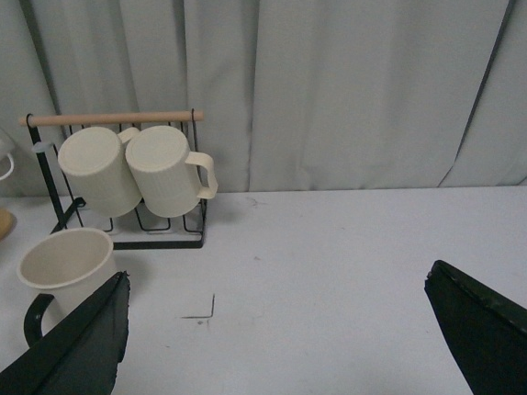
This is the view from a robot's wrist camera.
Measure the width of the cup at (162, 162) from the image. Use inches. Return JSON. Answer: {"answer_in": 3.5}
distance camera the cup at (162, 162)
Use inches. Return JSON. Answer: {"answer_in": 16.3}
